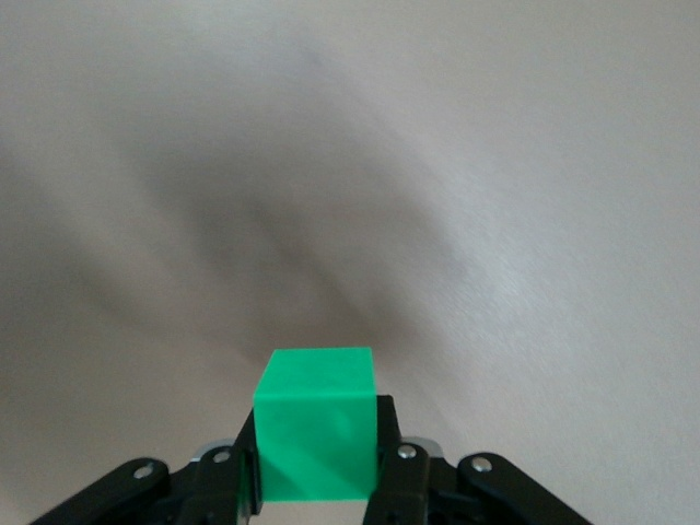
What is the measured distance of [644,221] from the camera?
18.2cm

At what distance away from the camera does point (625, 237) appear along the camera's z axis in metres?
0.18

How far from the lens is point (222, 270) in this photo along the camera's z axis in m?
0.20

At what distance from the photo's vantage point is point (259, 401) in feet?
0.39

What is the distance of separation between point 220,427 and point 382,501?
0.474ft

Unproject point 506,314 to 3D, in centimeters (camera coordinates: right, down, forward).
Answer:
(7.0, 2.3, 19.1)

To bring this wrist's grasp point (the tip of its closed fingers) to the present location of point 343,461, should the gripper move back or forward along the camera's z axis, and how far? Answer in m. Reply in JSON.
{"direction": "back", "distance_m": 0.046}

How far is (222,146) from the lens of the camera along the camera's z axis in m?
0.19

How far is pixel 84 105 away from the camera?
19.7 cm

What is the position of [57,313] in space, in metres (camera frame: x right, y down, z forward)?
(-0.149, 0.025, 0.211)

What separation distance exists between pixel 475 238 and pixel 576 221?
0.04 meters

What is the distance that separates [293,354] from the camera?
0.485 ft

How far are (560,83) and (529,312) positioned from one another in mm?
99

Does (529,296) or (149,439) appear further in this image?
(149,439)

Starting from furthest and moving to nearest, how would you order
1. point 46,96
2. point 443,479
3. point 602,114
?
1. point 46,96
2. point 602,114
3. point 443,479

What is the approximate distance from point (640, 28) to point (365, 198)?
13.3 cm

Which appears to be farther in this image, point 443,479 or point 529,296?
point 529,296

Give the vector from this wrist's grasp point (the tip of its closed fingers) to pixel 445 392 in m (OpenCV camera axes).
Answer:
(0.054, 0.000, 0.034)

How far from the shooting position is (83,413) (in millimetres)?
216

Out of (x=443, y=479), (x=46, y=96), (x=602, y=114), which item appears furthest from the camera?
(x=46, y=96)

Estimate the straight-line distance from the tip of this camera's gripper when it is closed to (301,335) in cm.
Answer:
4.8

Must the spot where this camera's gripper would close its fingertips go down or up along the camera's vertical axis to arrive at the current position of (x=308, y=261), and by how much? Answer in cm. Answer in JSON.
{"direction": "up", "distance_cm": 6.1}

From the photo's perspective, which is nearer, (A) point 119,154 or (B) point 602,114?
(B) point 602,114

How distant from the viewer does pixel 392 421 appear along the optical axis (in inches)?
5.38

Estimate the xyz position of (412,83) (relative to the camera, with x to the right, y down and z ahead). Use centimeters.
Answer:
(2.6, -7.9, 18.3)

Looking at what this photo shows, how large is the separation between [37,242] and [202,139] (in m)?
0.10

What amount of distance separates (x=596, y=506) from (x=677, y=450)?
0.04 m
